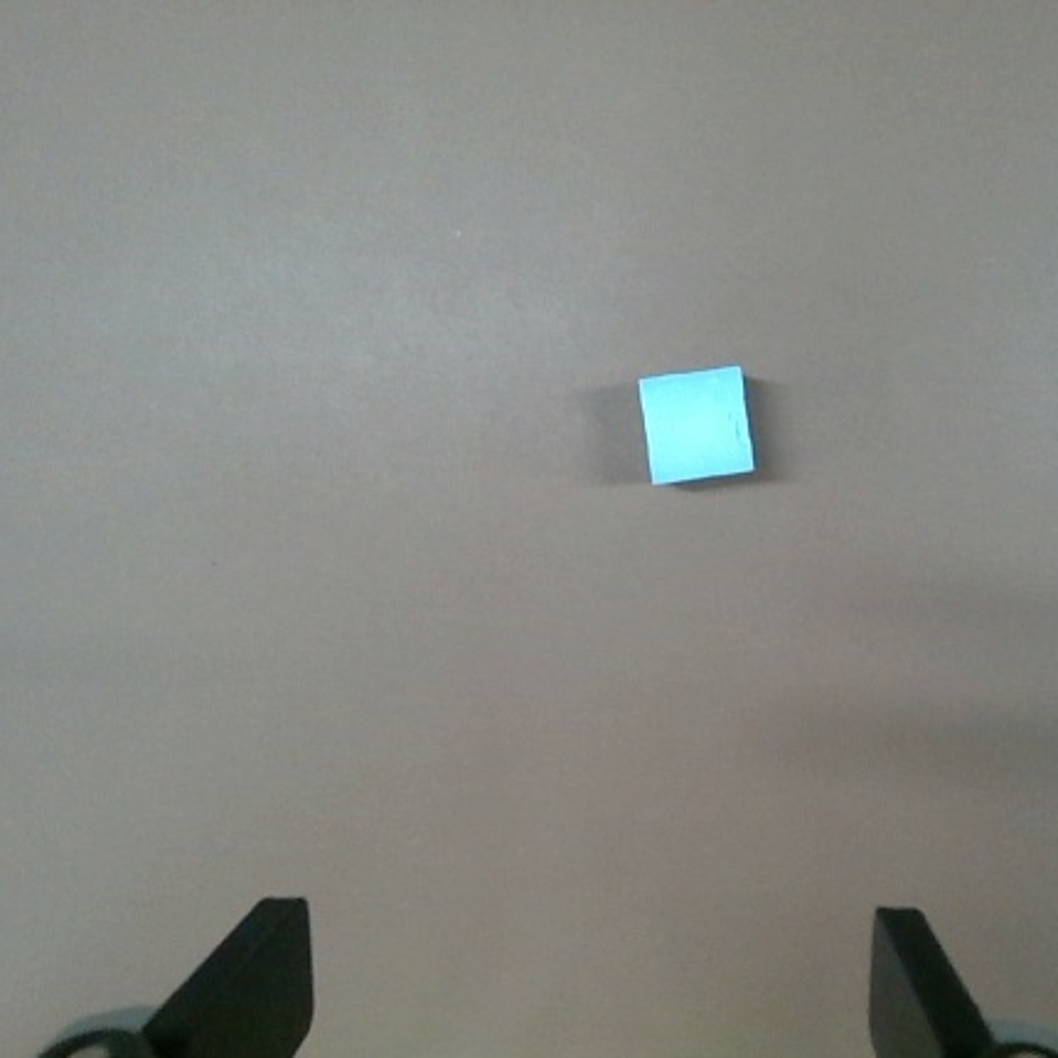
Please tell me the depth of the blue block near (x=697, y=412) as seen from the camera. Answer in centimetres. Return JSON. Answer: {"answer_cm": 54.1}
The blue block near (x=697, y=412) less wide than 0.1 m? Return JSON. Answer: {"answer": true}
